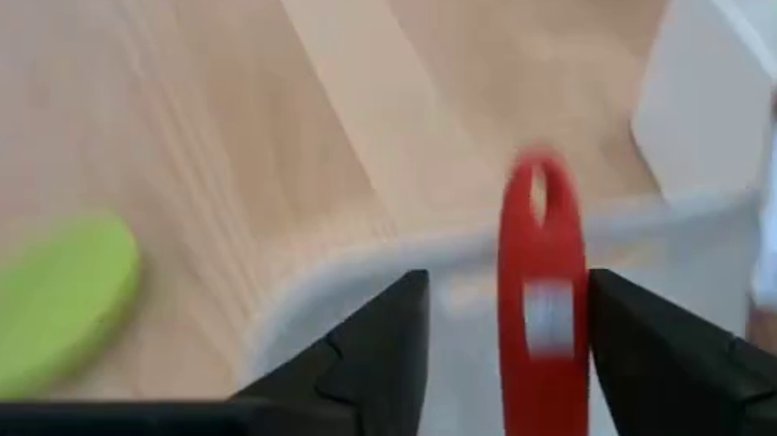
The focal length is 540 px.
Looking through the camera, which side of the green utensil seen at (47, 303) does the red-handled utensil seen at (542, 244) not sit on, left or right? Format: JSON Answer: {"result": "left"}
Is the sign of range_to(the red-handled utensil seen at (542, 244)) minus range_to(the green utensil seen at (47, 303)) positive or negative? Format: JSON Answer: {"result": "negative"}
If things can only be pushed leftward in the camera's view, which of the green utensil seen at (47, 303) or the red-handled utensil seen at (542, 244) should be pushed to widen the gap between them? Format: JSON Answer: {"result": "the green utensil"}
